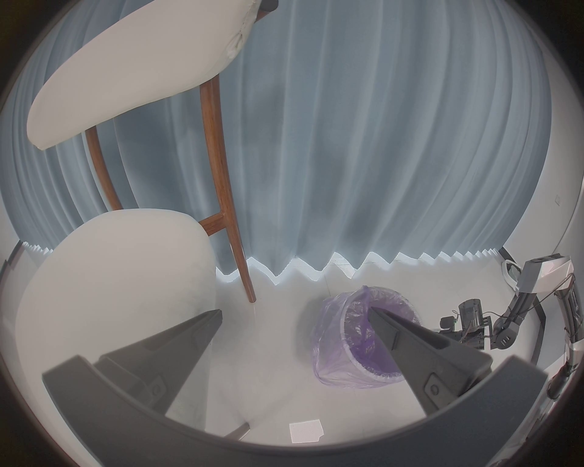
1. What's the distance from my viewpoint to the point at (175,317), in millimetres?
It's 98 millimetres away.
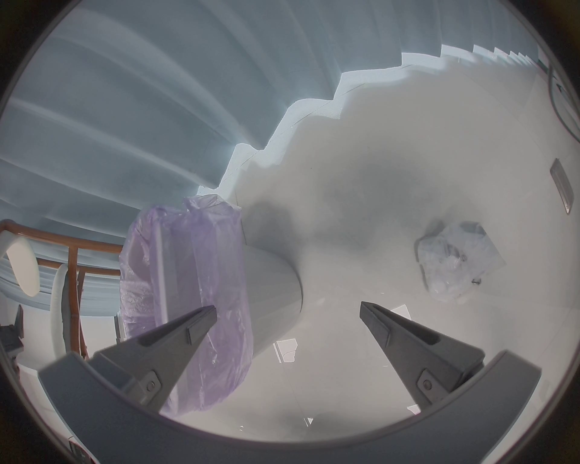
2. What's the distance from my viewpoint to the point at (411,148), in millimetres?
It's 231 millimetres away.
